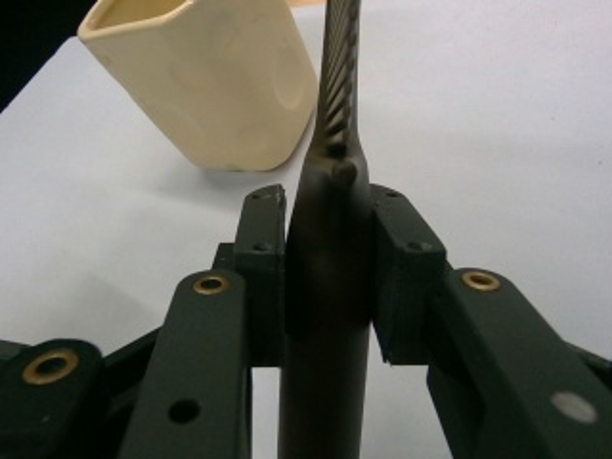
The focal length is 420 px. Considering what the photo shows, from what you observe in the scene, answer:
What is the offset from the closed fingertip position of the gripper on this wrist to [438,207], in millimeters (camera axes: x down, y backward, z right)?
(-17, -92, 60)

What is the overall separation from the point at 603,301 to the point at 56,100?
19.63 inches

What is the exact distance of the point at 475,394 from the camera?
63 millimetres

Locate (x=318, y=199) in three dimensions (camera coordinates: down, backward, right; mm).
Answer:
(-6, -86, 2)

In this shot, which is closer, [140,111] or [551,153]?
[551,153]

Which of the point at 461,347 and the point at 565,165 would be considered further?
the point at 565,165

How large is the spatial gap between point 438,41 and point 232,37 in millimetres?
146

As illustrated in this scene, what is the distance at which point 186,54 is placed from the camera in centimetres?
18.4

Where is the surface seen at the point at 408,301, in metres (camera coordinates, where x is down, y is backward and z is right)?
(0.014, -0.079, 0.019)

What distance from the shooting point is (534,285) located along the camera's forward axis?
170 millimetres

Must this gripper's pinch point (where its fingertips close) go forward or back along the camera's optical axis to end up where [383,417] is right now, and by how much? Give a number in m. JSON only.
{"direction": "forward", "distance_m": 0.051}

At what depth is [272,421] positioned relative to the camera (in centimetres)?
17.9

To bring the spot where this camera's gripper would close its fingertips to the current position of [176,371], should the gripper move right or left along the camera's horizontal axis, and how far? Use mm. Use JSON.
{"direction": "left", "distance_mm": 22}

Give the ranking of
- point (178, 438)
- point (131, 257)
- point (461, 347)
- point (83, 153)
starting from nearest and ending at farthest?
point (178, 438) → point (461, 347) → point (131, 257) → point (83, 153)

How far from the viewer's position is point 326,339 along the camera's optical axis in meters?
0.09

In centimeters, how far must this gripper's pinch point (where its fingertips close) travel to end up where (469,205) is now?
11.5

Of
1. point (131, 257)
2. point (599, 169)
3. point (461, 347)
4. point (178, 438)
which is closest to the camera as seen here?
point (178, 438)

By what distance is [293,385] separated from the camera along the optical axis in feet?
0.30

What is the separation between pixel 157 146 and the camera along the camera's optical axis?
322 millimetres

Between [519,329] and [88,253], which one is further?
[88,253]

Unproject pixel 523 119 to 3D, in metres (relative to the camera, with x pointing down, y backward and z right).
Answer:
(-0.056, -0.215, 0.110)

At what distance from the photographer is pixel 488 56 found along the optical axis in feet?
0.81

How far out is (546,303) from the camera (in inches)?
6.52

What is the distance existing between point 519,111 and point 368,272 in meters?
0.18

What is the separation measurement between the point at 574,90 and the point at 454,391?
204 millimetres

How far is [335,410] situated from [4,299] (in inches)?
11.81

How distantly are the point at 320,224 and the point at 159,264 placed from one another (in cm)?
19.2
